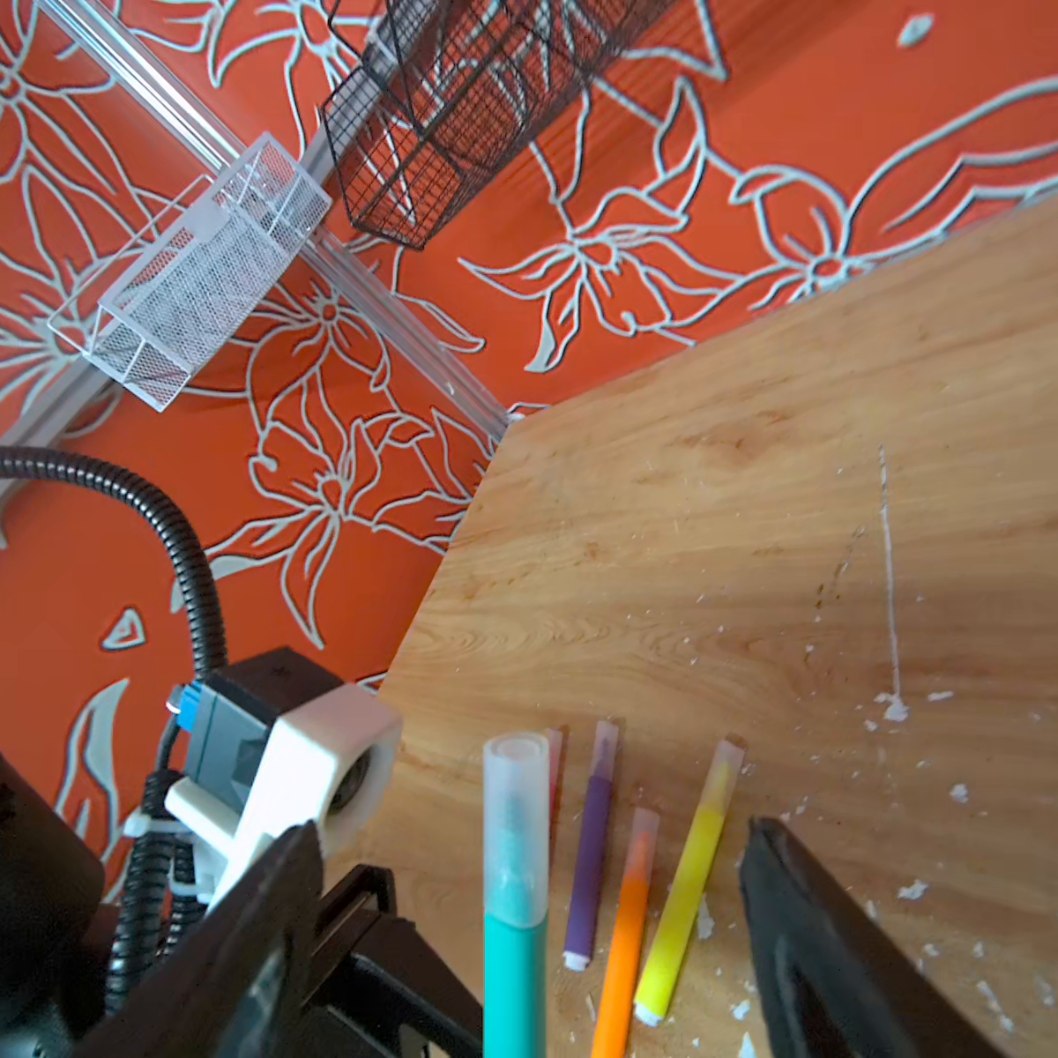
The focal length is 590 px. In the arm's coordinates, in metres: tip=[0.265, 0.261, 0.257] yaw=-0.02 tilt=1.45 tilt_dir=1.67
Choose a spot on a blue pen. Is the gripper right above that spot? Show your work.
Blue pen: pixel (526, 1016)
Where the gripper would land: below the picture
Gap right in the picture: about -0.073 m
Gap up in the picture: about 0.010 m
Picture right, in the arm's axes = (cos(yaw), sin(yaw)) = (cos(-0.02), sin(-0.02)) = (1.000, -0.020)
Picture up, in the arm's axes = (-sin(yaw), cos(yaw)) = (0.020, 1.000)
Move = gap right * picture right + gap up * picture up = -0.073 * (1.000, -0.020) + 0.010 * (0.020, 1.000) = (-0.073, 0.011) m
Goal = tip + move = (0.265, 0.261) + (-0.073, 0.011) = (0.192, 0.272) m
Distance to move = sqrt((-0.073)^2 + 0.011^2) = 0.074 m
Lined up (within 0.02 m)? 0.074 >= 0.02, so no
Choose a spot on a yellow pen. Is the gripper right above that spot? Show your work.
Yellow pen: pixel (679, 916)
Where the gripper would land: below the picture
Gap right in the picture: about -0.116 m
Gap up in the picture: about 0.090 m
Picture right, in the arm's axes = (cos(yaw), sin(yaw)) = (cos(-0.02), sin(-0.02)) = (1.000, -0.020)
Picture up, in the arm's axes = (-sin(yaw), cos(yaw)) = (0.020, 1.000)
Move = gap right * picture right + gap up * picture up = -0.116 * (1.000, -0.020) + 0.090 * (0.020, 1.000) = (-0.114, 0.092) m
Goal = tip + move = (0.265, 0.261) + (-0.114, 0.092) = (0.151, 0.353) m
Distance to move = sqrt((-0.114)^2 + 0.092^2) = 0.146 m
Lined up (within 0.02 m)? 0.146 >= 0.02, so no
